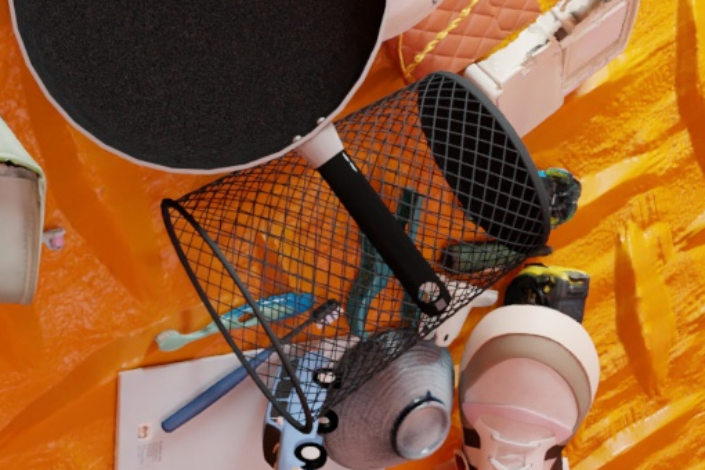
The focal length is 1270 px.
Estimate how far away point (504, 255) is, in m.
1.028
